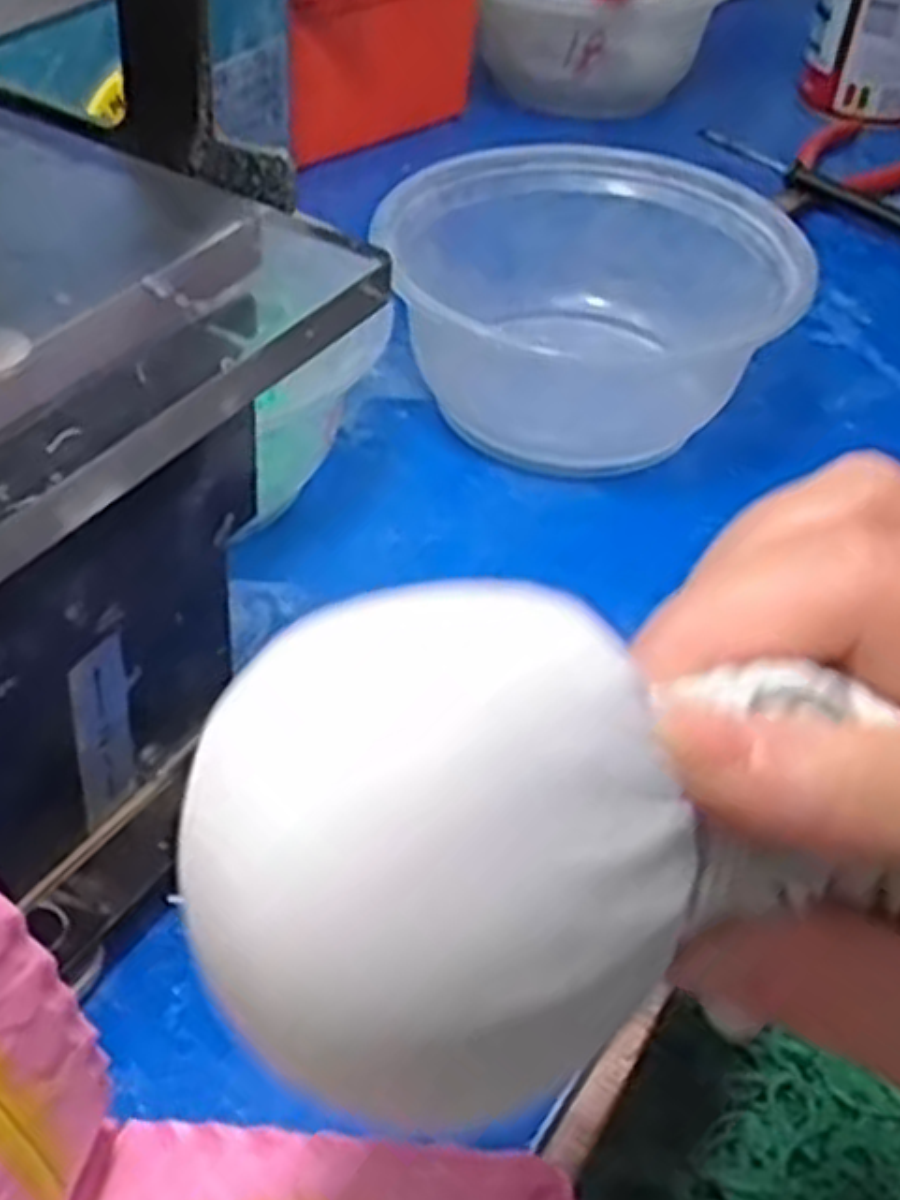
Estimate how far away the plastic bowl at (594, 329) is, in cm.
43.6
